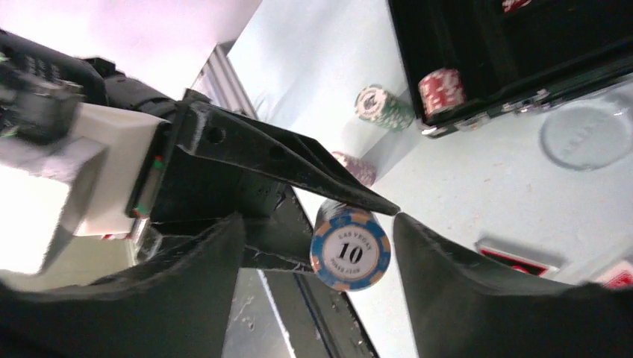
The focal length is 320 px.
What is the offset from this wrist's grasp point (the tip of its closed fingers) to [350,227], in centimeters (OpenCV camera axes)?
(1.6, 0.5, 0.8)

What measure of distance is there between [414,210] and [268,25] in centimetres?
44.1

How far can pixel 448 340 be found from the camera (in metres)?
0.087

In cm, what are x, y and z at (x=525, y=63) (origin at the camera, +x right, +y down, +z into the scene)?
(19.2, -10.8, 29.6)

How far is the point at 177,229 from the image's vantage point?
15.3 centimetres

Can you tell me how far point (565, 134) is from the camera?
286 mm

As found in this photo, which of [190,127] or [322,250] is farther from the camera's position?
[322,250]

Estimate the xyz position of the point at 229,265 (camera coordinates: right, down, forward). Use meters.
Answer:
(-0.035, 0.034, 0.127)

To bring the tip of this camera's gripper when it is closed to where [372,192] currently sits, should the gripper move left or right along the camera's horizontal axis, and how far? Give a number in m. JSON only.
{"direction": "right", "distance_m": 0.032}

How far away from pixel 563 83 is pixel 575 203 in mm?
105

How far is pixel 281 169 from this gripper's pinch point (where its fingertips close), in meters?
0.032

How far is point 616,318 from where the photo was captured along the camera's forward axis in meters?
0.041

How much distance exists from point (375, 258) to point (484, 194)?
0.220m

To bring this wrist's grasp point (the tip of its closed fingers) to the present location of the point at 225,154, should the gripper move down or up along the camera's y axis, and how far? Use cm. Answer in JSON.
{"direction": "up", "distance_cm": 2.9}

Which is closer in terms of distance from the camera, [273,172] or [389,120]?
[273,172]

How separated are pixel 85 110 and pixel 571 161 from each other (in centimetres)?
35.0

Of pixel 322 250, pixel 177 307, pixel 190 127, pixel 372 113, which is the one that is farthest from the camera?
pixel 372 113

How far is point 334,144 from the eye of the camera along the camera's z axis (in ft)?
1.510

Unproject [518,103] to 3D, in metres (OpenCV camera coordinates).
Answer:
(0.177, -0.068, 0.282)

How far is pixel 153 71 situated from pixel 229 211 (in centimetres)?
64.1

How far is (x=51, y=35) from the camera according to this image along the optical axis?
1.816 feet

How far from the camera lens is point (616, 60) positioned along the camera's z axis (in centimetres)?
24.2

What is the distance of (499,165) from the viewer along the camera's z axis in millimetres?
321

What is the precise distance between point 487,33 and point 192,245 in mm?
348

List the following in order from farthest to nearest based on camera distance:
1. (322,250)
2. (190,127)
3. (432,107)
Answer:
1. (432,107)
2. (322,250)
3. (190,127)

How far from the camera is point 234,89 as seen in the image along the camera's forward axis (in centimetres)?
63.8

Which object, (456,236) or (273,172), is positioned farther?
(456,236)
